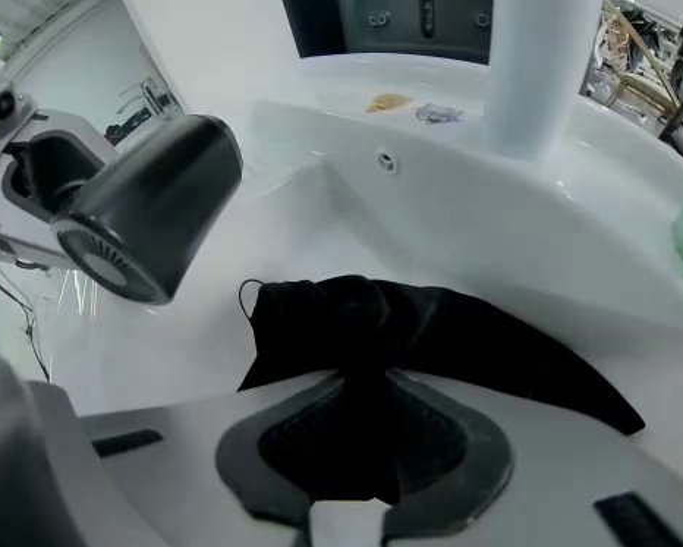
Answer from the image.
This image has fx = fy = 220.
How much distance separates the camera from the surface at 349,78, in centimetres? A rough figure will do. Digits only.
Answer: 22
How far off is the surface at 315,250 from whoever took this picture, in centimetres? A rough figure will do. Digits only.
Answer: 28
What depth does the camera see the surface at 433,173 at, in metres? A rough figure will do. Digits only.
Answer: 0.15
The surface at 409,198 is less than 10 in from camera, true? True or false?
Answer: true
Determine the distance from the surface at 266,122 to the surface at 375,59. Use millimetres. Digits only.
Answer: 184
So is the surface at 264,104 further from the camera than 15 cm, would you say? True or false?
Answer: true
